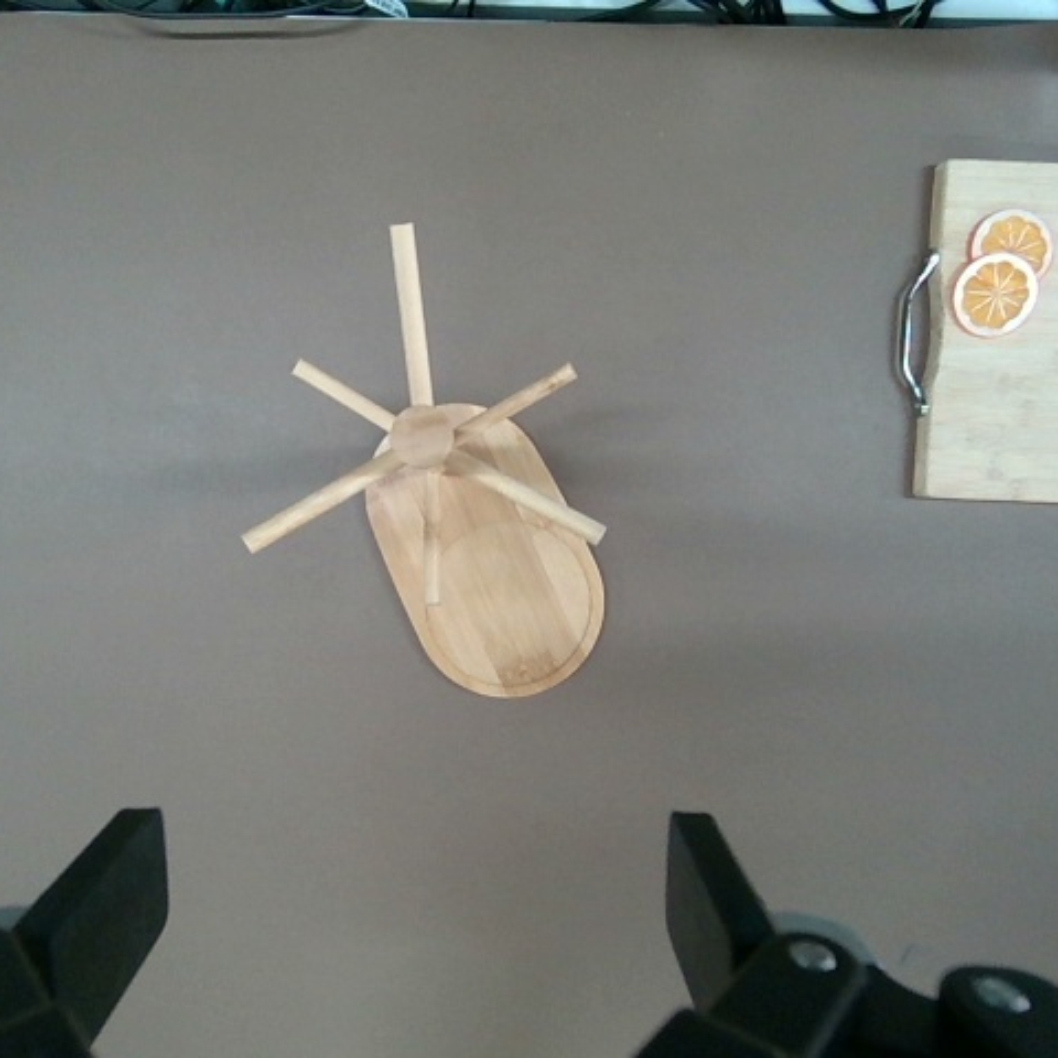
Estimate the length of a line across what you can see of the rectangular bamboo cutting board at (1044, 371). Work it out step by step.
Real size ~ 23.8 cm
Edges: (1040, 502), (1051, 165)
Apparent size = sqrt((1051 - 1040)**2 + (502 - 165)**2) = 337 px
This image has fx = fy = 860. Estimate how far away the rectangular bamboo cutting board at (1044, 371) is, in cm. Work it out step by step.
Distance from the camera = focal length * real size / apparent size = 860 * 23.8 / 337 = 60.7 cm
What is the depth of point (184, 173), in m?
0.603
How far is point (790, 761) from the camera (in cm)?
64.0
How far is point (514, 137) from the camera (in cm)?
60.5
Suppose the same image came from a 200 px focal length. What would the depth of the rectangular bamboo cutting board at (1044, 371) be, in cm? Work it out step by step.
Distance from the camera = focal length * real size / apparent size = 200 * 23.8 / 337 = 14.1 cm
